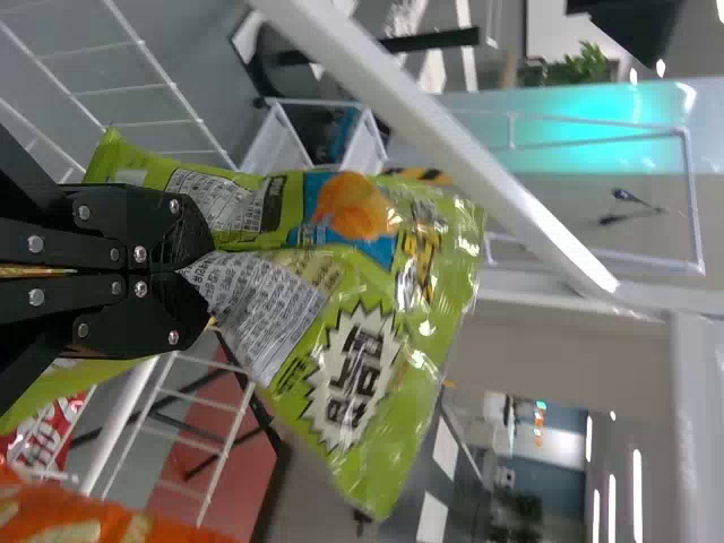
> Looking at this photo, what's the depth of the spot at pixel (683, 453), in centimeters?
about 20.9 cm
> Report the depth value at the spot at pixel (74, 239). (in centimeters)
about 10.8 cm
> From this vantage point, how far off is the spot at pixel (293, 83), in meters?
about 2.105 m
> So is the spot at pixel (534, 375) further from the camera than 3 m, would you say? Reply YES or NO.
NO
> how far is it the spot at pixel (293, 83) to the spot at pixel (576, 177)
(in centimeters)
about 132.9 cm
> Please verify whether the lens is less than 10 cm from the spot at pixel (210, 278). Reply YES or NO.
NO
